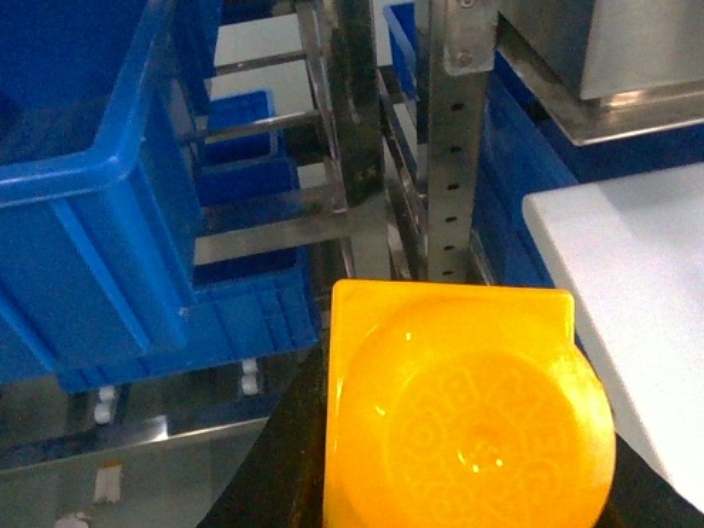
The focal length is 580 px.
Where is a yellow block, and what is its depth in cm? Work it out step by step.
Position in the image: (461, 436)
Endpoints: (327, 428), (613, 428)
Apparent span = 613 - 327 = 286 px
Real span ~ 3.2 cm
Distance = focal length * real span / apparent span = 580 * 3.2 / 286 = 6.5 cm
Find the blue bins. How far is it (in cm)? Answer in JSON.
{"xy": [43, 174], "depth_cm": 28.4}
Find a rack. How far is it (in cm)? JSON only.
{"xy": [461, 76], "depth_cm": 46.7}
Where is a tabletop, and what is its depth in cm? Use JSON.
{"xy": [696, 318], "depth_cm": 35.0}
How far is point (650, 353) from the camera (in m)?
0.338
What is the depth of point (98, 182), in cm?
29.1
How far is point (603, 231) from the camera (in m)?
0.400
